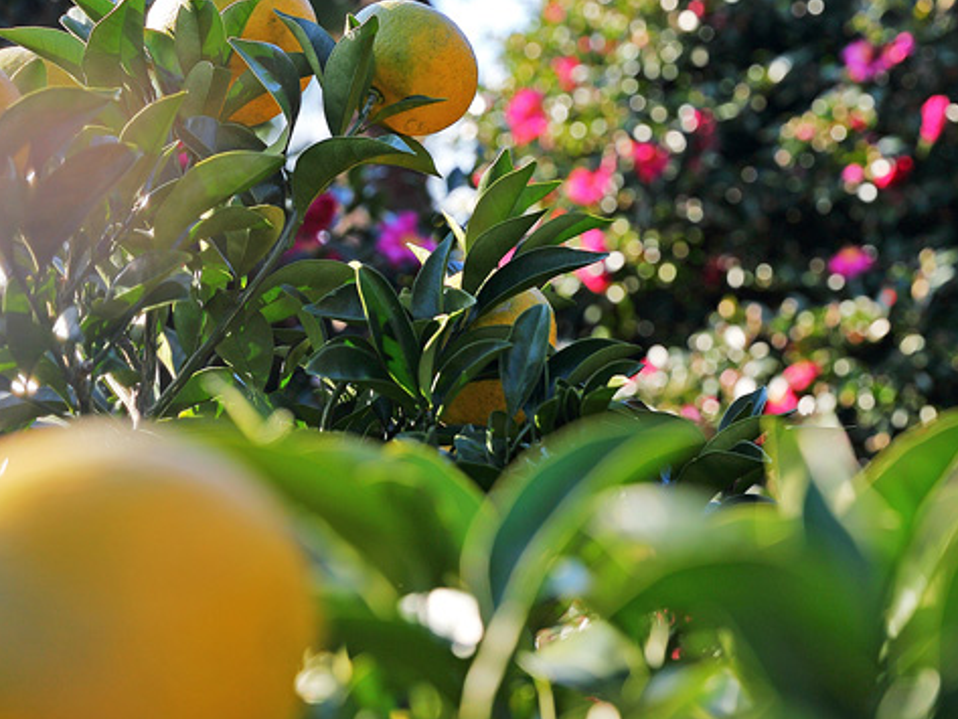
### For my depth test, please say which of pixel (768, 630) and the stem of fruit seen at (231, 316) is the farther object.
stem of fruit seen at (231, 316)

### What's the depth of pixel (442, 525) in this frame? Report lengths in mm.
373

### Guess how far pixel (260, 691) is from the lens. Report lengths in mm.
333

